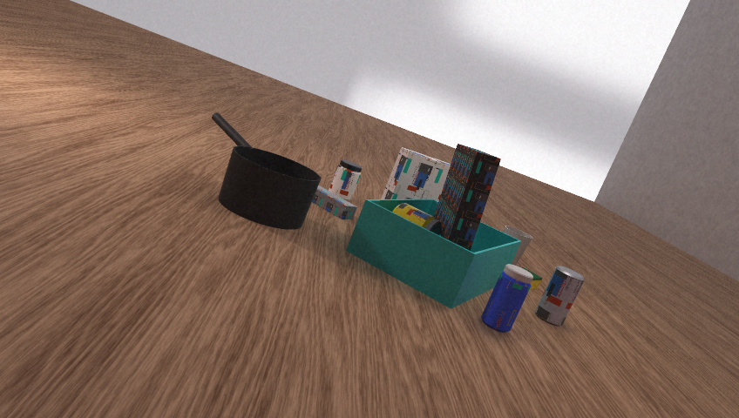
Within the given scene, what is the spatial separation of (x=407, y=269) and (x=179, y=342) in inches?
23.63

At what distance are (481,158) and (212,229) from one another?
0.536m

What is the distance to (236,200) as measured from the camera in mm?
1230

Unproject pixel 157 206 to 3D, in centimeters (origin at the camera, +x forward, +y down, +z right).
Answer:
(109.9, -0.4, -39.2)

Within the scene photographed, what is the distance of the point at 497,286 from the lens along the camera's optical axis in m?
1.146

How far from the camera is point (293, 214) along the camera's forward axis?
1.257m

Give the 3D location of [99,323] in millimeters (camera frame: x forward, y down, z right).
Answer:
(666, 128, -302)

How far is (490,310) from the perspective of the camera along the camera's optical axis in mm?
1146

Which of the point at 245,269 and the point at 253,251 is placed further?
the point at 253,251

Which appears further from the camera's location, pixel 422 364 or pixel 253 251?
pixel 253 251

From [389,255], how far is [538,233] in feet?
4.914

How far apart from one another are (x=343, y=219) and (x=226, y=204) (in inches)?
14.48

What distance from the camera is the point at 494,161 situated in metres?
1.179

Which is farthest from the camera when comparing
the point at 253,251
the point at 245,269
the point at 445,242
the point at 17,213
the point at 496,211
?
the point at 496,211

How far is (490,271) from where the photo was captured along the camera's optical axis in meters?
1.324

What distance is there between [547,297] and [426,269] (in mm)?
322

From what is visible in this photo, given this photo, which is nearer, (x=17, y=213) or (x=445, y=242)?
(x=17, y=213)

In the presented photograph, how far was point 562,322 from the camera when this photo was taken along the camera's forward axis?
132.9cm

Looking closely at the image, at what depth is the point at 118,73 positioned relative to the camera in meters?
2.435

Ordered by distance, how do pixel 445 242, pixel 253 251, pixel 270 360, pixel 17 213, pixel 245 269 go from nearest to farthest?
pixel 270 360
pixel 17 213
pixel 245 269
pixel 253 251
pixel 445 242

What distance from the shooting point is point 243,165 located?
1.218m

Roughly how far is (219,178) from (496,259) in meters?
0.686

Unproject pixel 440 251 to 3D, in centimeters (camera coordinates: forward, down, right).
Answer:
(117.7, 8.4, 14.0)
